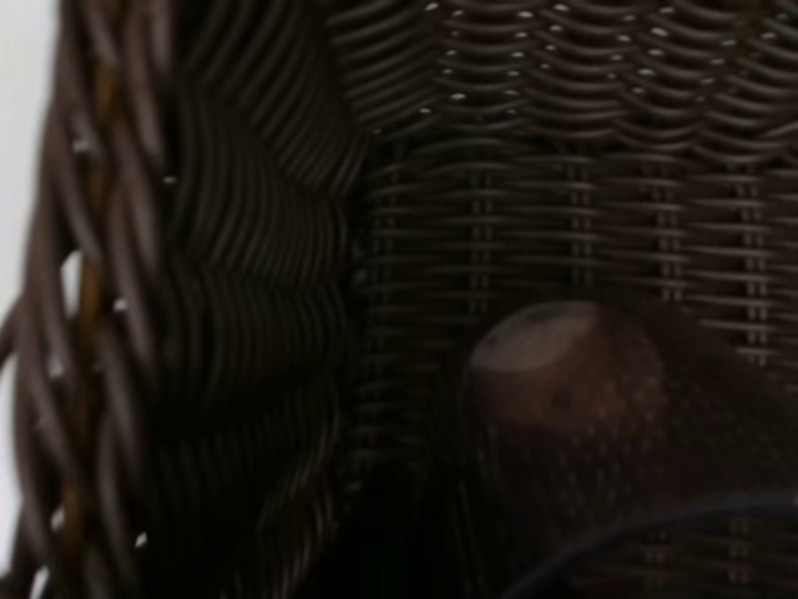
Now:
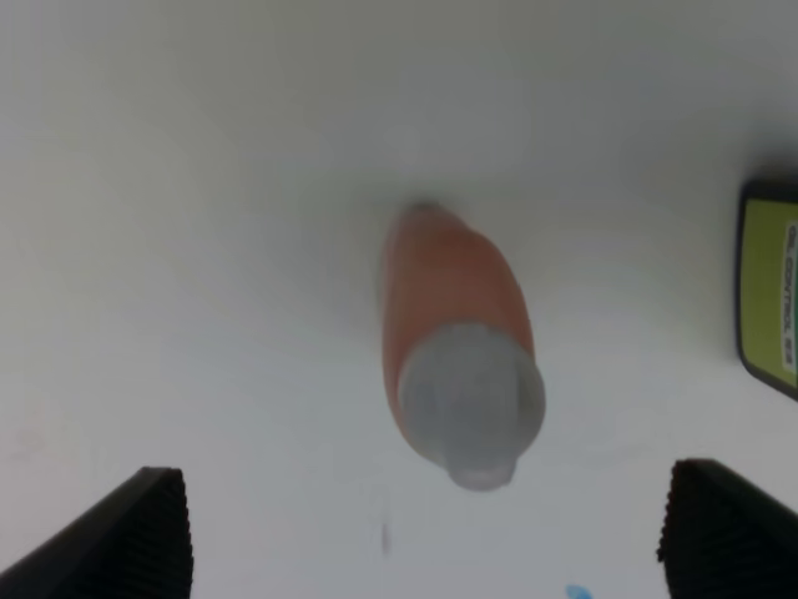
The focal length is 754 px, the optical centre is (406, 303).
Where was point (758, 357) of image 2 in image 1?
out of view
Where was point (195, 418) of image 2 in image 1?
out of view
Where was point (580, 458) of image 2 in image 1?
out of view
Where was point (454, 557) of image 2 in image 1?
out of view
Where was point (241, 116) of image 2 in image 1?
out of view
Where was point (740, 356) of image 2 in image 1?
out of view
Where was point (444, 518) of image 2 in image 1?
out of view
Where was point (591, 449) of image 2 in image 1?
out of view
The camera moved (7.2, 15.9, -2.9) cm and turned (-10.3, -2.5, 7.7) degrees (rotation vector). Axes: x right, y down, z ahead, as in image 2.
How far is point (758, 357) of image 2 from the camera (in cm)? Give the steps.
Same point in image 1: out of view, so can't triangulate
Estimated depth ≈ 23.4 cm
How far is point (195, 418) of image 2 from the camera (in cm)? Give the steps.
Same point in image 1: out of view, so can't triangulate
Estimated depth ≈ 24.5 cm
